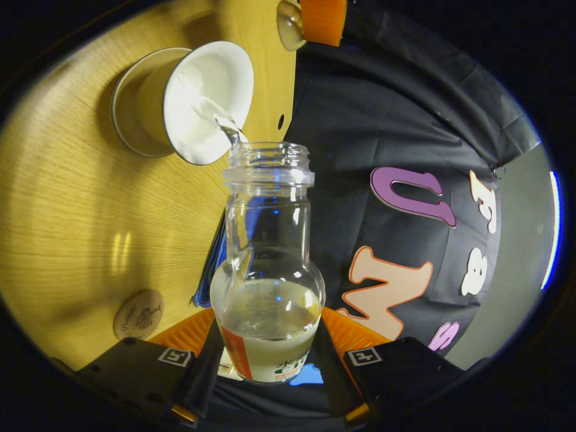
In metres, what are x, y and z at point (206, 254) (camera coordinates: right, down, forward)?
(-0.151, 0.081, 0.327)

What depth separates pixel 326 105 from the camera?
0.752m

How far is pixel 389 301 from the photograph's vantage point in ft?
1.661

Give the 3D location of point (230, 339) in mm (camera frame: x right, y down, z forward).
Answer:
(-30, 77, 81)

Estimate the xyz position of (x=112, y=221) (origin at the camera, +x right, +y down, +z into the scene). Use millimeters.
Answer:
(-140, 3, 104)

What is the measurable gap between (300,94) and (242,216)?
97.4cm

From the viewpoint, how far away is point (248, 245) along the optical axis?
82 millimetres

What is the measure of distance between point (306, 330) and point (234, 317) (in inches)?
1.51

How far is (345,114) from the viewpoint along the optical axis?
2.416 feet

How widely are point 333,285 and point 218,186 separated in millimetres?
455

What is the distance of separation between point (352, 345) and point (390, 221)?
0.609 meters

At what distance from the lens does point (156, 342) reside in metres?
0.061

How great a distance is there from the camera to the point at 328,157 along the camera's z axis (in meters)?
0.672

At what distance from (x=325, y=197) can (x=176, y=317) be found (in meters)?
0.566

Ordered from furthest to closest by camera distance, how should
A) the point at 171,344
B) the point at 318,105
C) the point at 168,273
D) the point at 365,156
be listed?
the point at 318,105 → the point at 365,156 → the point at 168,273 → the point at 171,344

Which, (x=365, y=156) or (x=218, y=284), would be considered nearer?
(x=218, y=284)

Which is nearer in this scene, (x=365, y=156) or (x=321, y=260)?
(x=321, y=260)

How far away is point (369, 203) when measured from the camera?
614 millimetres

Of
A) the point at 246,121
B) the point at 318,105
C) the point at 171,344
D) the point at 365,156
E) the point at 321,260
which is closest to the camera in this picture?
the point at 171,344

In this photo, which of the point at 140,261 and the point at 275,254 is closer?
the point at 275,254

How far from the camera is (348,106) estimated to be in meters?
0.746

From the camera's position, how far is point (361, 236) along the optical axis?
0.580 m

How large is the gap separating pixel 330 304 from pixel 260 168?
1.850 ft
